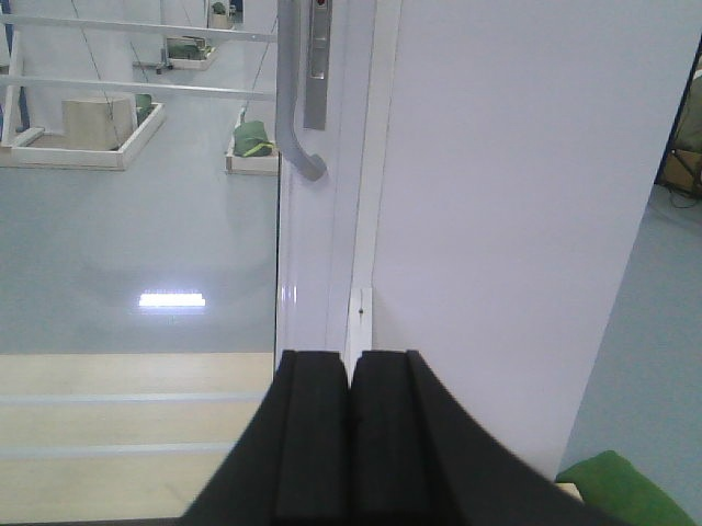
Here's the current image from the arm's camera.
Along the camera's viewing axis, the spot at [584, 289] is 81cm out.
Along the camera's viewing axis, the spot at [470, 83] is 65cm out.
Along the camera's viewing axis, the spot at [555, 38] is 64cm out.
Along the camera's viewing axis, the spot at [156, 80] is 62cm out.
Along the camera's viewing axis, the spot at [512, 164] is 71cm out.
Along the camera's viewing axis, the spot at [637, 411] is 171cm out.
